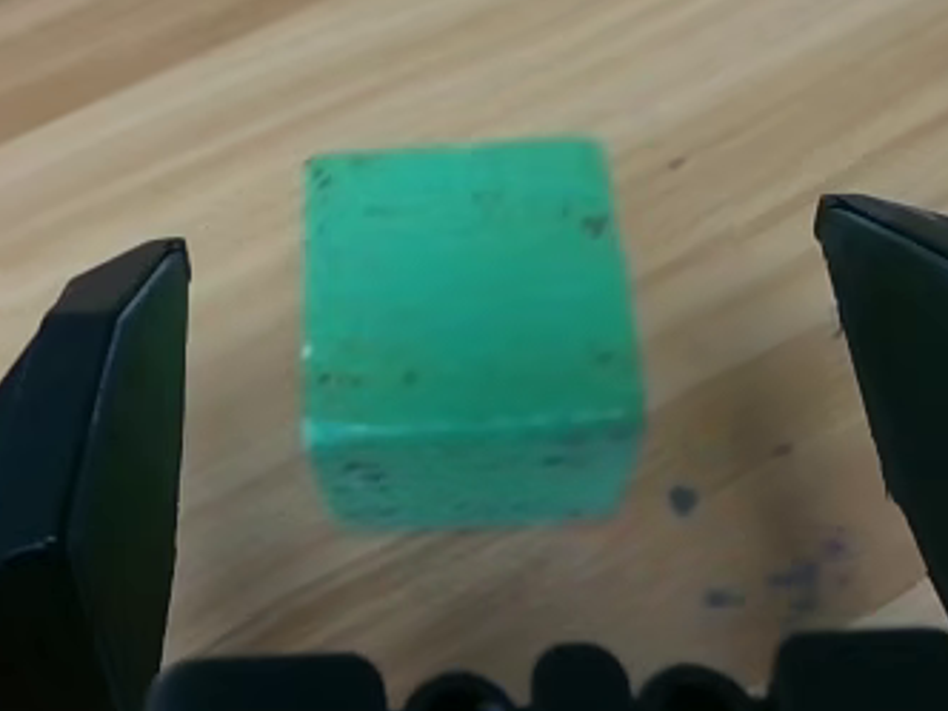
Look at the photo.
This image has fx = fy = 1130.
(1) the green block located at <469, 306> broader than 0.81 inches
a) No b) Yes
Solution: b
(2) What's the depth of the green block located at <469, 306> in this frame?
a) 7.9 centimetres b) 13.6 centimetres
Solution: b
